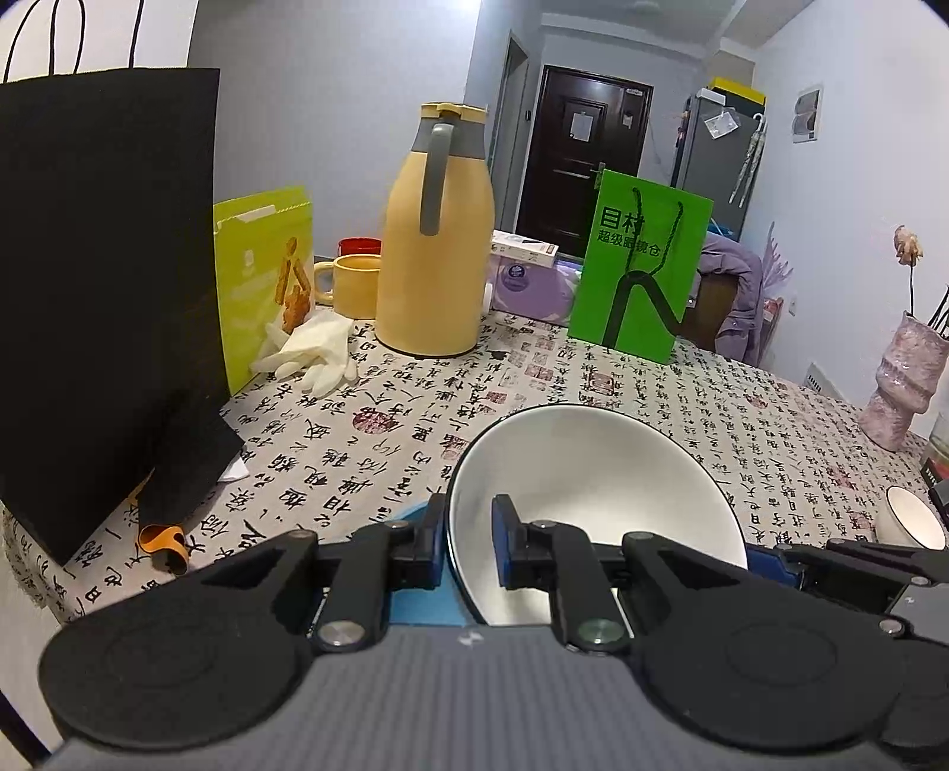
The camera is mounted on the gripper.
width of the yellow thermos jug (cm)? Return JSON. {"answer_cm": 13.4}
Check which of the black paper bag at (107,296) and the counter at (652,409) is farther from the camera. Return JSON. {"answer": "counter"}
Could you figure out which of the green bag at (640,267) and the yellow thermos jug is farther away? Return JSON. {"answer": "green bag"}
